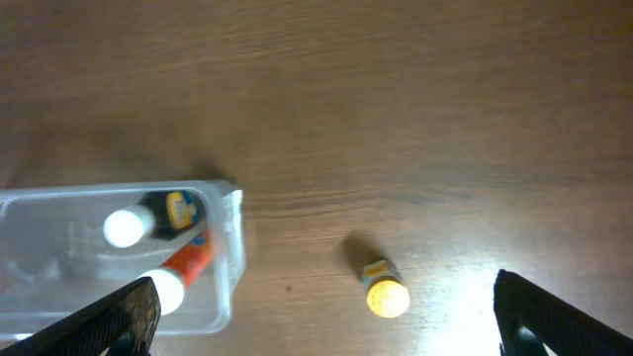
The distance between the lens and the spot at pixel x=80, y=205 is 37 centimeters.
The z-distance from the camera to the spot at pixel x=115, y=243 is 25 centimeters.
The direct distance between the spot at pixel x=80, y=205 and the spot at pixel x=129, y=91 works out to 15 centimeters.
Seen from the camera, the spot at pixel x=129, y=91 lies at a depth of 35 centimeters.
